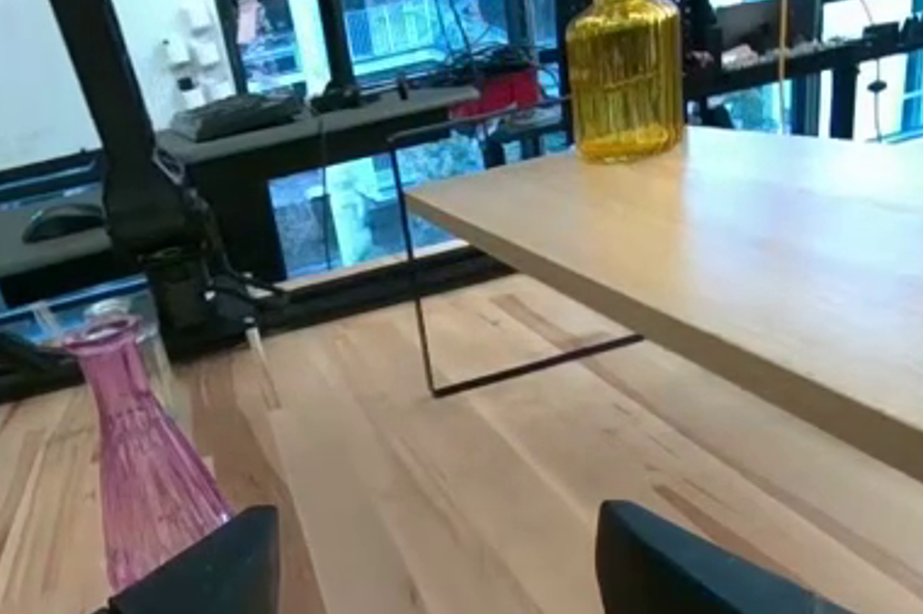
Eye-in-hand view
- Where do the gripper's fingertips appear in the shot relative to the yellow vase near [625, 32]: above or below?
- The gripper's fingertips appear below the yellow vase near [625, 32] in the shot.
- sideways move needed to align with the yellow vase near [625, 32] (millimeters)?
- Centering the tool tip on the yellow vase near [625, 32] calls for a sideways translation of 127 millimeters right.
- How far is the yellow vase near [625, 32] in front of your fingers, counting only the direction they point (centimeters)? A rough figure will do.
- Looking down the gripper's axis, the fingertips are behind the yellow vase near [625, 32] by 37 centimeters.
